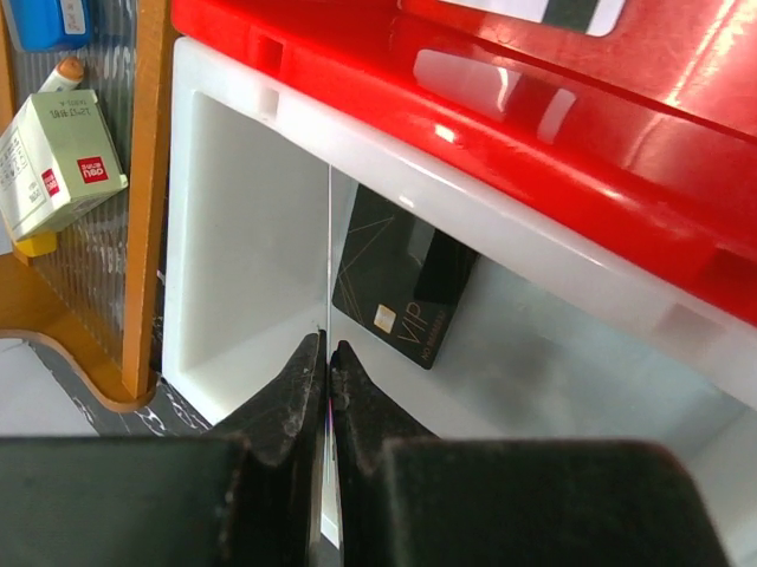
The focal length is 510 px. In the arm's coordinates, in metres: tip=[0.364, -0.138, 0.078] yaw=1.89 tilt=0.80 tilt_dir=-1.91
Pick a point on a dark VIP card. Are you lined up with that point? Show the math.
Dark VIP card: pixel (406, 265)
Going straight down, the gripper lands at: (430, 285)
Error right in the image: about -0.011 m
Error up in the image: about 0.005 m
Image right, in the arm's axes = (cos(yaw), sin(yaw)) = (cos(1.89), sin(1.89)) = (-0.314, 0.949)
Image up, in the arm's axes = (-sin(yaw), cos(yaw)) = (-0.949, -0.314)
Move = error right * image right + error up * image up = -0.011 * (-0.314, 0.949) + 0.005 * (-0.949, -0.314) = (-0.001, -0.012) m
Target = tip + move = (0.364, -0.138) + (-0.001, -0.012) = (0.363, -0.150) m
Distance to move = sqrt((-0.001)^2 + (-0.012)^2) = 0.012 m
Lined up (within 0.02 m)? 0.012 < 0.02, so yes
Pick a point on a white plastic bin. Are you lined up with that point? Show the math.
White plastic bin: pixel (587, 353)
Going straight down, the gripper lands at: (430, 285)
Error right in the image: about 0.057 m
Error up in the image: about -0.009 m
Image right, in the arm's axes = (cos(yaw), sin(yaw)) = (cos(1.89), sin(1.89)) = (-0.314, 0.949)
Image up, in the arm's axes = (-sin(yaw), cos(yaw)) = (-0.949, -0.314)
Move = error right * image right + error up * image up = 0.057 * (-0.314, 0.949) + (-0.009) * (-0.949, -0.314) = (-0.009, 0.057) m
Target = tip + move = (0.364, -0.138) + (-0.009, 0.057) = (0.355, -0.081) m
Distance to move = sqrt((-0.009)^2 + 0.057^2) = 0.058 m
Lined up (within 0.02 m)? 0.058 >= 0.02, so no
